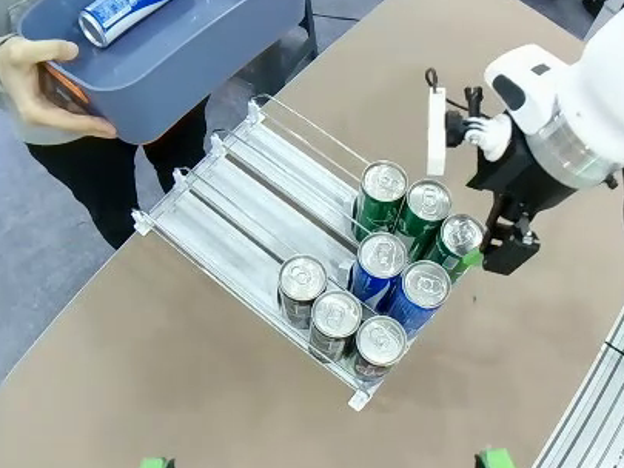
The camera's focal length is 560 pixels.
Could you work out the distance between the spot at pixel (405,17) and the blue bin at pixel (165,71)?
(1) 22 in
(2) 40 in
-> 1
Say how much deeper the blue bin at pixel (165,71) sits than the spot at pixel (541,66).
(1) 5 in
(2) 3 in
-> 2
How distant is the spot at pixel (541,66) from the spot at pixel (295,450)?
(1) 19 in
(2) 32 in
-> 1
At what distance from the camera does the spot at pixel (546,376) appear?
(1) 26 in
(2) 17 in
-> 1
